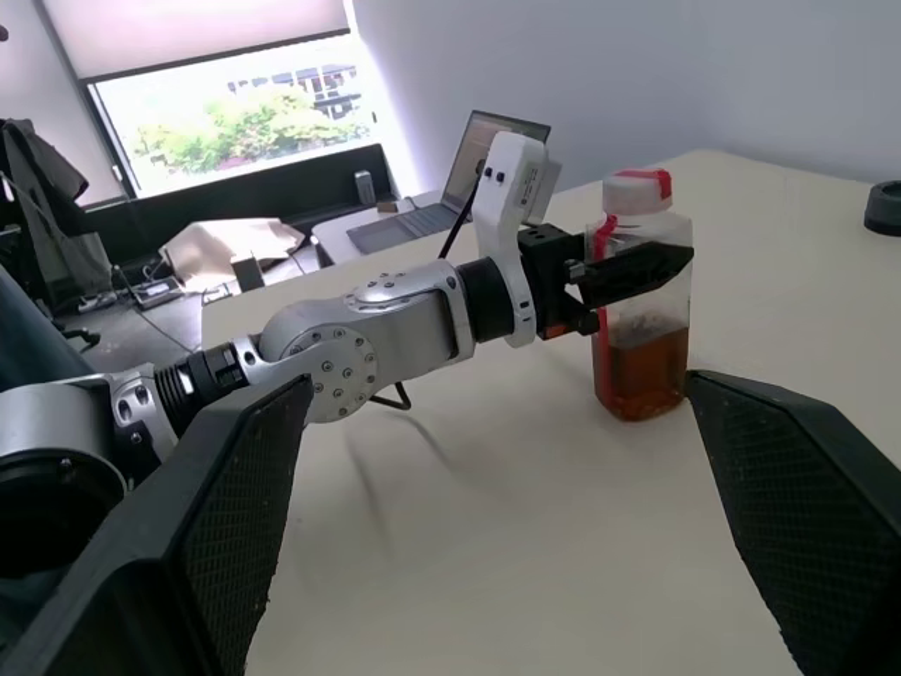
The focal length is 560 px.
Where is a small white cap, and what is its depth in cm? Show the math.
Position in the image: (634, 190)
Edge pixels: (603, 192), (670, 192)
Size in pixels = 670 - 603 = 67 px
Real size ≈ 3.8 cm
Distance = focal length * real size / size in pixels = 560 * 3.8 / 67 = 31.8 cm
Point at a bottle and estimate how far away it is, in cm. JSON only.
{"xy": [639, 348], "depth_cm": 35.2}
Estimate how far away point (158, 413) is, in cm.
27.8
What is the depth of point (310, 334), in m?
0.290
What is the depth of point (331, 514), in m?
0.355
